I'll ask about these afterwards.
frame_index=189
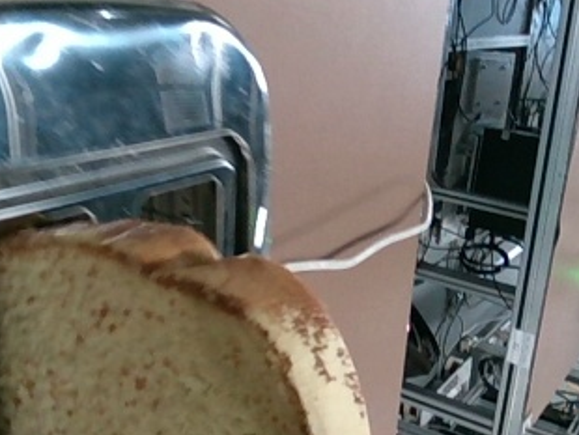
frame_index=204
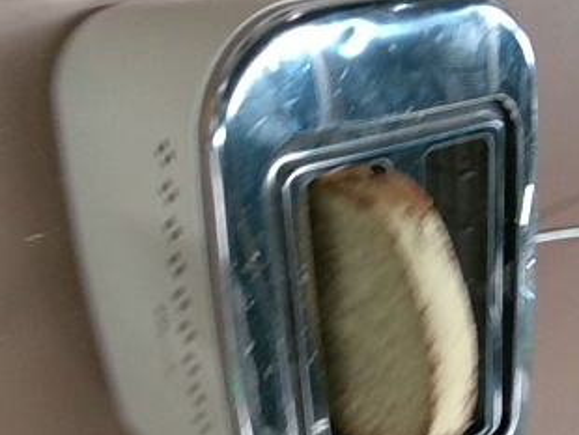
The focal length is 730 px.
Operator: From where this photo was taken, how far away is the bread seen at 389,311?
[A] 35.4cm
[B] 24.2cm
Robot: [B]
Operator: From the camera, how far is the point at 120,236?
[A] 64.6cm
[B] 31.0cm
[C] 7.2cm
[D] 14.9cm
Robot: [B]
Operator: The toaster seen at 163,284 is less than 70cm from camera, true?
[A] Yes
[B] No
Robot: [A]
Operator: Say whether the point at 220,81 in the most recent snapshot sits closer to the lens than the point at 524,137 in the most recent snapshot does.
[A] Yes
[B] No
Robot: [A]
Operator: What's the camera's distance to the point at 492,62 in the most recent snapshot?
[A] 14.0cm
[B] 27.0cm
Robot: [B]
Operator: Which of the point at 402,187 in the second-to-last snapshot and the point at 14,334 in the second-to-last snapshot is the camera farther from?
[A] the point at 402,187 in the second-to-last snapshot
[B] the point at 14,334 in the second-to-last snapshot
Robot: [A]
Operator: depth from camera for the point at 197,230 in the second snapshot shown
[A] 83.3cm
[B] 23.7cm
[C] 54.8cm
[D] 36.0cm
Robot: [B]
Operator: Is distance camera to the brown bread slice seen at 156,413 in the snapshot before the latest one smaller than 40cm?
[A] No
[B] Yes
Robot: [B]
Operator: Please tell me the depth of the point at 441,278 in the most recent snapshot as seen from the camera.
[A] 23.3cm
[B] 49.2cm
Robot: [A]
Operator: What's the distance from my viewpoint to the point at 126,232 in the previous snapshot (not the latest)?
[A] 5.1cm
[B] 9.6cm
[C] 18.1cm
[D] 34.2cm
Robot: [C]
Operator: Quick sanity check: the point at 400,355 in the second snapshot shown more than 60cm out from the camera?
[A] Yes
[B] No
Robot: [B]
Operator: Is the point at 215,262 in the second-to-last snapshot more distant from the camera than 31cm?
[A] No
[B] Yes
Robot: [A]
